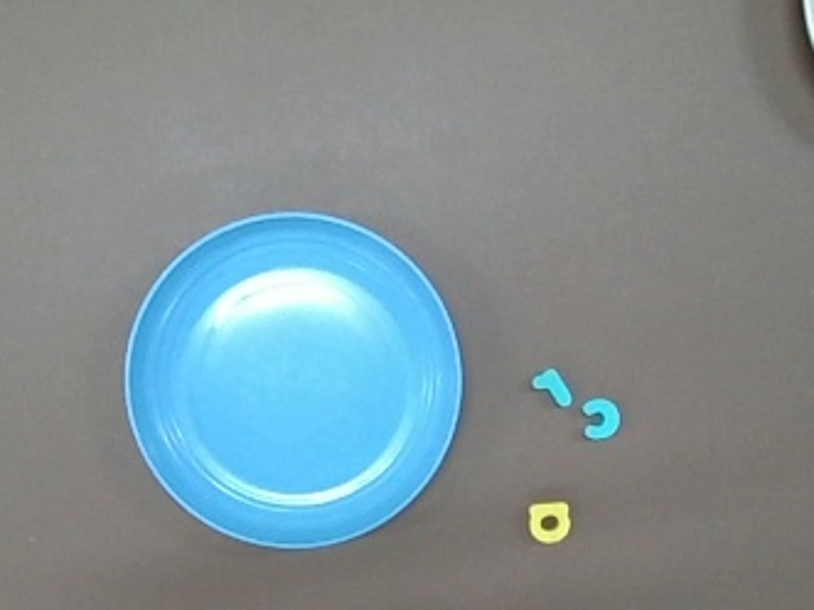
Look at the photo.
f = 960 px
1. The blue plate — how wide is it in reality? Measure in centimetres. Return JSON.
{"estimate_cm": 19.6}
2. Can you tell how far the blue plate is from the camera? Measure in centimetres. Return JSON.
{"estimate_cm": 57.2}
